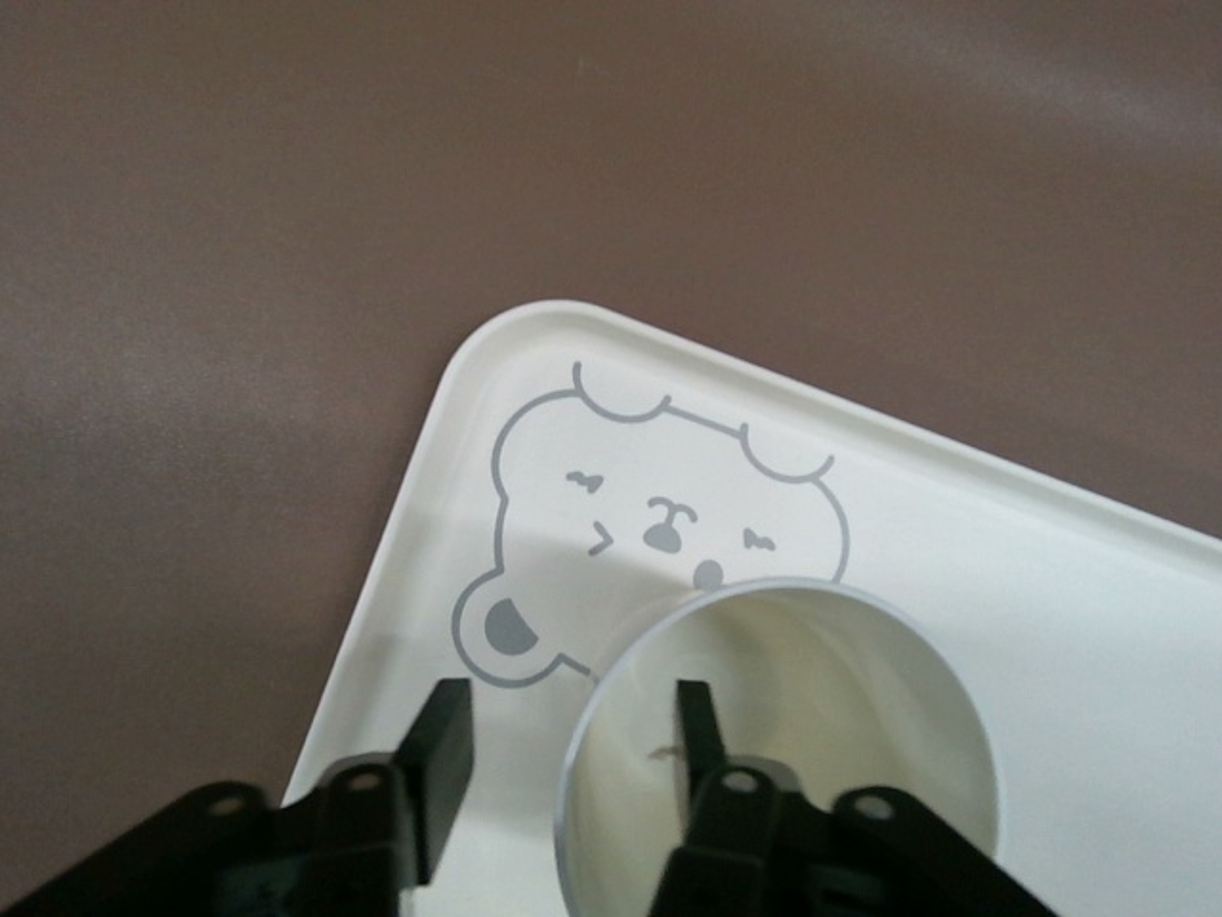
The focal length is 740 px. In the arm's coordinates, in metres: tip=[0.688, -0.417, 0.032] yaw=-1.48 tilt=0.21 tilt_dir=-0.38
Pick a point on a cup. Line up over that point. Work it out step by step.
Cup: at (833, 688)
Where the gripper would land: (570, 746)
Offset right in the image ~ 0.066 m
Offset up in the image ~ 0.008 m
Image right, in the arm's axes = (cos(yaw), sin(yaw)) = (cos(-1.48), sin(-1.48)) = (0.091, -0.996)
Image up, in the arm's axes = (-sin(yaw), cos(yaw)) = (0.996, 0.091)
Move = offset right * image right + offset up * image up = 0.066 * (0.091, -0.996) + 0.008 * (0.996, 0.091) = (0.014, -0.065) m
Target = tip + move = (0.688, -0.417) + (0.014, -0.065) = (0.702, -0.482) m
Distance to move = sqrt(0.014**2 + (-0.065)**2) = 0.066 m
Lined up to begin with (within 0.02 m)? 0.066 >= 0.02, so no
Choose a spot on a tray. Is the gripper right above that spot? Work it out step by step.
Tray: at (608, 467)
Where the gripper would land: (570, 746)
Offset right in the image ~ 0.013 m
Offset up in the image ~ 0.066 m
Image right, in the arm's axes = (cos(yaw), sin(yaw)) = (cos(-1.48), sin(-1.48)) = (0.091, -0.996)
Image up, in the arm's axes = (-sin(yaw), cos(yaw)) = (0.996, 0.091)
Move = offset right * image right + offset up * image up = 0.013 * (0.091, -0.996) + 0.066 * (0.996, 0.091) = (0.067, -0.007) m
Target = tip + move = (0.688, -0.417) + (0.067, -0.007) = (0.755, -0.424) m
Distance to move = sqrt(0.067**2 + (-0.007)**2) = 0.067 m
Lined up (within 0.02 m)? 0.067 >= 0.02, so no
